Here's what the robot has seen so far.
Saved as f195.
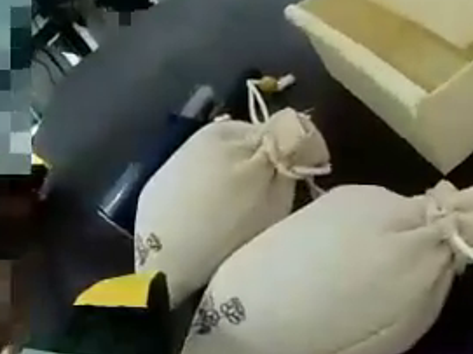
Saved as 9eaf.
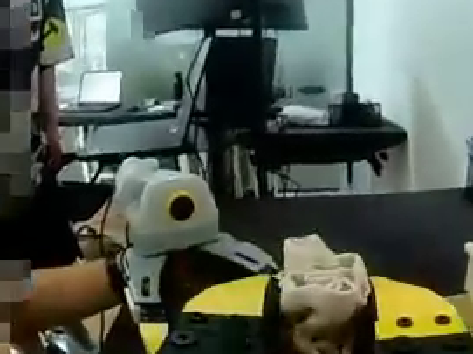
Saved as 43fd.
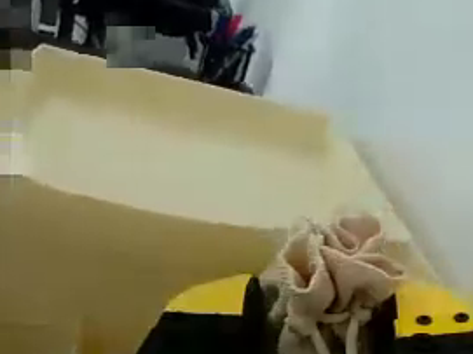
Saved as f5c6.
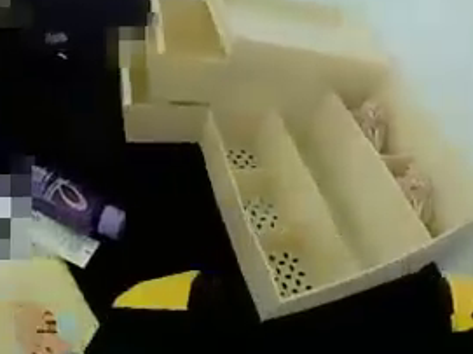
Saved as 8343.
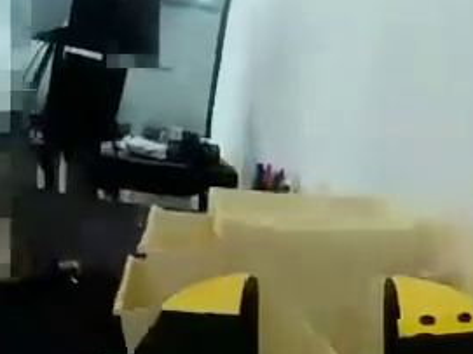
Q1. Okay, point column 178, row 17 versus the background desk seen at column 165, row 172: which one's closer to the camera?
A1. The background desk seen at column 165, row 172.

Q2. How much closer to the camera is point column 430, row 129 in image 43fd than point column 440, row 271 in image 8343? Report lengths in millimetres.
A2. 129 mm.

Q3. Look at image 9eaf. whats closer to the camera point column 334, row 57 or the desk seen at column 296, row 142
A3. The desk seen at column 296, row 142.

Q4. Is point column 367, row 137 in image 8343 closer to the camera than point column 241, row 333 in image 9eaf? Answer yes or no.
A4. No.

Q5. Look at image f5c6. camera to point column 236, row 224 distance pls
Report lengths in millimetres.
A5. ~340 mm.

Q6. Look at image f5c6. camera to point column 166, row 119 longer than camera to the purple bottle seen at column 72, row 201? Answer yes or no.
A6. Yes.

